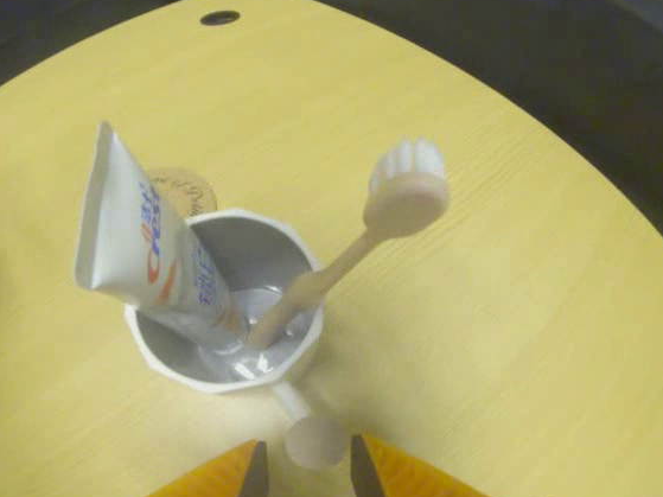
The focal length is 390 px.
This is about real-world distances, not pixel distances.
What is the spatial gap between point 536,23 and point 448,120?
209 mm

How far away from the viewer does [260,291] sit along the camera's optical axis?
9.92 inches

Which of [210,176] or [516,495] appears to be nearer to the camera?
[516,495]

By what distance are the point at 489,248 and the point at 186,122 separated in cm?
33.3

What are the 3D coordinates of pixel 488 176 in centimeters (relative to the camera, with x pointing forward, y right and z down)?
(35.7, 15.9, -8.4)

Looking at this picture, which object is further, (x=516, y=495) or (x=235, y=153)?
(x=235, y=153)

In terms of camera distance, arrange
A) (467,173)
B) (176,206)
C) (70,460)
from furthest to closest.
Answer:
1. (467,173)
2. (176,206)
3. (70,460)

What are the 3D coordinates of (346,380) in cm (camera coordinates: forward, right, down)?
(25.2, 1.2, 10.4)

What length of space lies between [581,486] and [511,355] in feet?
0.508

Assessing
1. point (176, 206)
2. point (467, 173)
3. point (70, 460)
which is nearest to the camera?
point (70, 460)

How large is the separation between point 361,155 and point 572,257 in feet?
0.764

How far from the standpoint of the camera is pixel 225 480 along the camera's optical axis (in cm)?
10.2

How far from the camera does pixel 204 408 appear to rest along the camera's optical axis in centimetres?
23.3

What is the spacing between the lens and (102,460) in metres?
0.202

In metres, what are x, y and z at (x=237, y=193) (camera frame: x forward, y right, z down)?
(0.324, -0.081, -0.055)

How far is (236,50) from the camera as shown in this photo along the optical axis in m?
0.445

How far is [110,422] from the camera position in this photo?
21.8cm

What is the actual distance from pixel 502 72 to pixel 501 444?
501 millimetres

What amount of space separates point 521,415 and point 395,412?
102mm

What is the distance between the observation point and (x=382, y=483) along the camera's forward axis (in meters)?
0.101

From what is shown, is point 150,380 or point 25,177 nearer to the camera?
point 150,380

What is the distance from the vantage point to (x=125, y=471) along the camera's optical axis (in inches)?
7.88

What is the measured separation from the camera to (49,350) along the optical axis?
0.240 meters
